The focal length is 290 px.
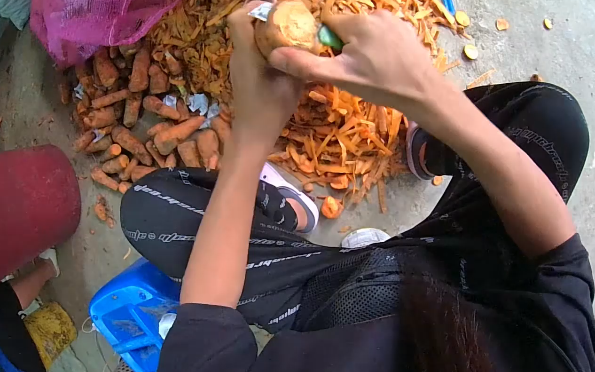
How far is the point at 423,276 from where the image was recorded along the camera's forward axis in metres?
0.28

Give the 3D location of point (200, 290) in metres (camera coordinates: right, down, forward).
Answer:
(-0.103, 0.110, 0.281)

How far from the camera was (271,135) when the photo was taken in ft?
0.86

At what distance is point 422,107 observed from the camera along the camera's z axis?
0.20 m

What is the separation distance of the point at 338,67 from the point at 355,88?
0.066 ft

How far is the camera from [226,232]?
27.9 centimetres

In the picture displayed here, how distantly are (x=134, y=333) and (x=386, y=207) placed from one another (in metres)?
0.68

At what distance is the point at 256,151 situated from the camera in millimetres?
264

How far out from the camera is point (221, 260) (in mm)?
280

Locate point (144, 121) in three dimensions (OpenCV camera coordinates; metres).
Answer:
(-0.436, -0.196, 0.737)

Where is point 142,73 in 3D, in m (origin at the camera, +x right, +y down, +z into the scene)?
(-0.387, -0.299, 0.622)

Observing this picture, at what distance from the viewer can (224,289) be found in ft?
0.94

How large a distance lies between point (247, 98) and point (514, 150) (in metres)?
0.23

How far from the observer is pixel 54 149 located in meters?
0.78

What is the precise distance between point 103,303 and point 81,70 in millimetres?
640

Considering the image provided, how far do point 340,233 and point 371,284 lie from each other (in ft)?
1.40

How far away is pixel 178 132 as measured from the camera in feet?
2.21

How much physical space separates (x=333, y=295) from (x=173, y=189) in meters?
0.23
